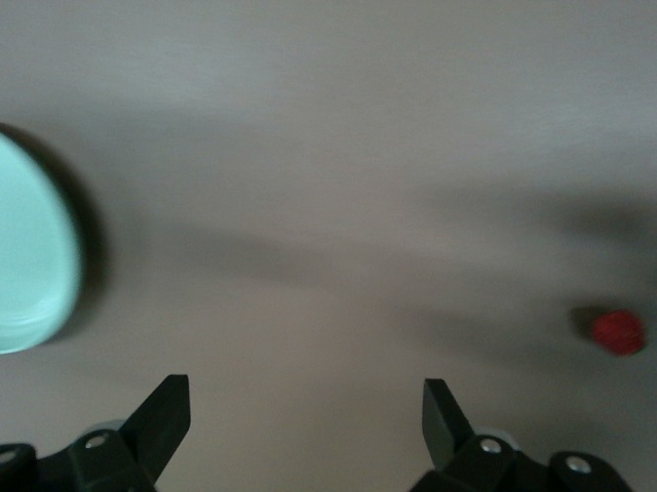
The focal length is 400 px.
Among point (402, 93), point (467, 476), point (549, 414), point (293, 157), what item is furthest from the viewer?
point (549, 414)

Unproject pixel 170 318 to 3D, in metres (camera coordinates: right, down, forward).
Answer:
(-0.136, 0.057, 0.335)

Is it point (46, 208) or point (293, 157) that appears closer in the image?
point (293, 157)

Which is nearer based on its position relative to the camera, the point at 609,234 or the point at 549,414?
the point at 609,234

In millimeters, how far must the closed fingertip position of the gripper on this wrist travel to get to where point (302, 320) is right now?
156

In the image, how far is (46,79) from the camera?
29.4 centimetres

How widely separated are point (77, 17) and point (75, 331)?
0.252 m

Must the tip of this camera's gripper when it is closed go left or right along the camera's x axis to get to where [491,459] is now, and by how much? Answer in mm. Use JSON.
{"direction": "right", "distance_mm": 50}

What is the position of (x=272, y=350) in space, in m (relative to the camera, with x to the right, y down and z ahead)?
(-0.049, 0.083, 0.330)

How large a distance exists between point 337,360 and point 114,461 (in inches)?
9.52

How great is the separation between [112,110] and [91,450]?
269mm

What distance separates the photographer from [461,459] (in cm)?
9.9

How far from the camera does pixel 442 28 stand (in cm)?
25.3

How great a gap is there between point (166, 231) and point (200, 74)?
0.121 meters

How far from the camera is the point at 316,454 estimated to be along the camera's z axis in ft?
1.160

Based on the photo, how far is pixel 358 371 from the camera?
0.326 meters

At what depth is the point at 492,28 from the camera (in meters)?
0.250

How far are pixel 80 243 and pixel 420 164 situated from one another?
27.0 cm

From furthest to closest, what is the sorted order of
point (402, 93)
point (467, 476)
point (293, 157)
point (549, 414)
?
1. point (549, 414)
2. point (293, 157)
3. point (402, 93)
4. point (467, 476)

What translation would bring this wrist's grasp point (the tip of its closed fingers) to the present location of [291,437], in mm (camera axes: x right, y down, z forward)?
(-26, 104, 187)

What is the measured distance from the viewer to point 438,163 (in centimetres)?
27.5

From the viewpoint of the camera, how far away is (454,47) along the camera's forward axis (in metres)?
0.255

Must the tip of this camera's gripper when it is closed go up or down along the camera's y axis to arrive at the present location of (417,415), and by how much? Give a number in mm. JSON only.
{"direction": "down", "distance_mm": 76}

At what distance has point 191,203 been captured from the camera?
1.002 feet

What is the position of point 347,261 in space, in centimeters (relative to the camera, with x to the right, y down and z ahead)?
(1.2, 0.9, 30.2)

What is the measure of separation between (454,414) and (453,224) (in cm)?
18.4

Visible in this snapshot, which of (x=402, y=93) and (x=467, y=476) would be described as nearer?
(x=467, y=476)
